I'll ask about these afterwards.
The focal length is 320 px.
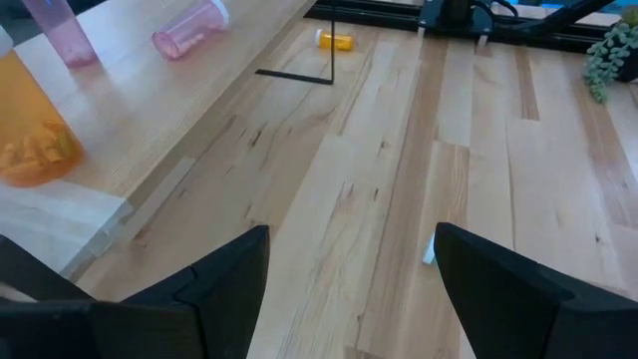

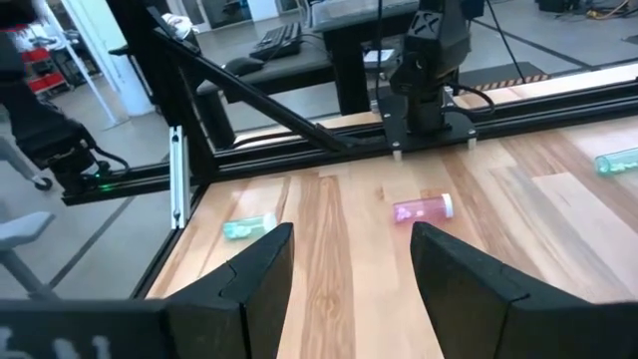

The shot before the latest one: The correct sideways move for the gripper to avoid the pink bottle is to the right.
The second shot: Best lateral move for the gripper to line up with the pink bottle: right.
